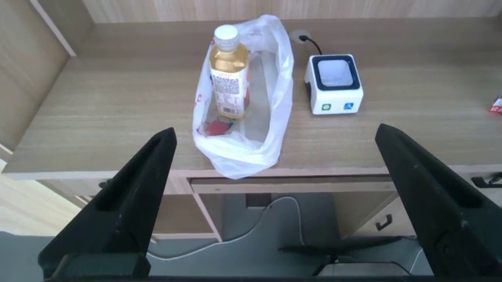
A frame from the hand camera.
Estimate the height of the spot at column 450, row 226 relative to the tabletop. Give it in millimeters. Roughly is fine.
about 335mm

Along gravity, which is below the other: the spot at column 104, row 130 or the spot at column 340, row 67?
the spot at column 104, row 130

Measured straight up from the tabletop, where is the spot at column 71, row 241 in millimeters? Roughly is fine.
about 342mm

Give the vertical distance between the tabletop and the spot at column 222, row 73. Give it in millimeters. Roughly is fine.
about 121mm

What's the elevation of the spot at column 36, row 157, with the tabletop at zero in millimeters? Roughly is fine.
about 0mm

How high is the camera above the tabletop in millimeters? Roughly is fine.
about 416mm

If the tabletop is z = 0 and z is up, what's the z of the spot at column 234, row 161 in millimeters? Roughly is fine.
about 59mm

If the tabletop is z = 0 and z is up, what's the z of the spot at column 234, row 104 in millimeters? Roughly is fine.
about 46mm

